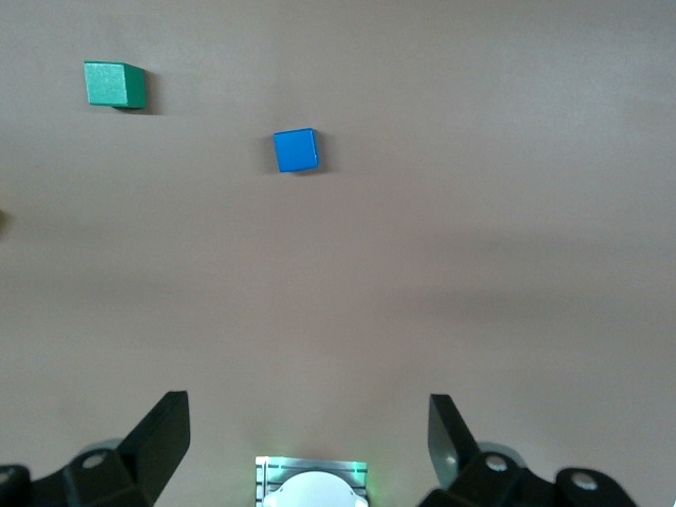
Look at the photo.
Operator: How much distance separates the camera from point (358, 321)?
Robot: 25.0 in
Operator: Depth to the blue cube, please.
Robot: 20.2 in
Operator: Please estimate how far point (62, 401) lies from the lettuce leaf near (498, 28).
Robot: not found
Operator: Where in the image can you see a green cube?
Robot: (114, 85)
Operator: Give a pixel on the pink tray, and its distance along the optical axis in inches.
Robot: not in this picture
